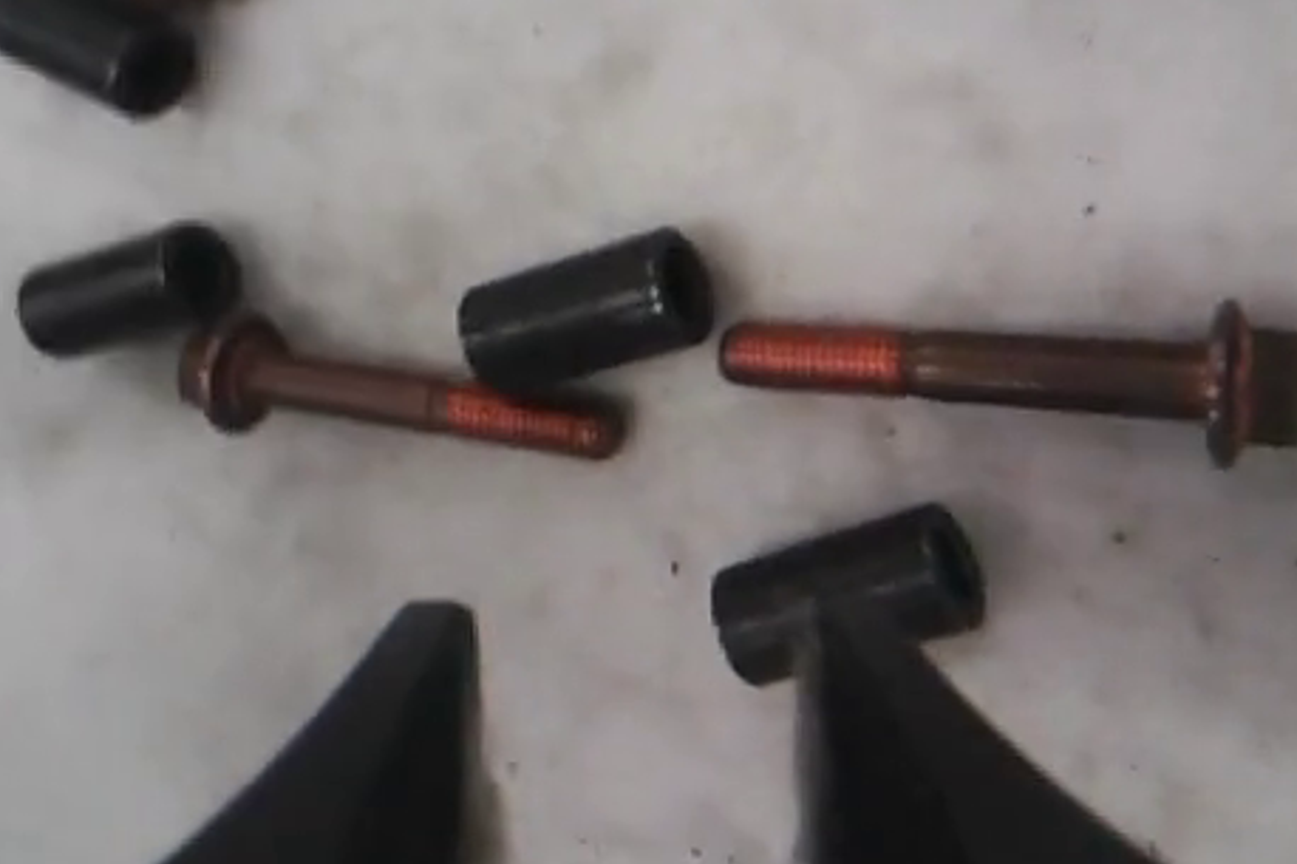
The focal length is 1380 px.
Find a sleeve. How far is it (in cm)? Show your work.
Location: (848, 579)
Edges: (714, 627), (977, 559)
Span in pixels = sqrt((977 - 714)^2 + (627 - 559)^2) = 272 px
Real span ≈ 3.8 cm
Distance from the camera = focal length * real span / span in pixels = 1380 * 3.8 / 272 = 19.3 cm
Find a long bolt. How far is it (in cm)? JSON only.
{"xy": [1018, 372], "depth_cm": 18.2}
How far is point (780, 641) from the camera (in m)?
0.20
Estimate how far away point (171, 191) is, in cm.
24.2
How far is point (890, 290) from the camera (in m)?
0.20
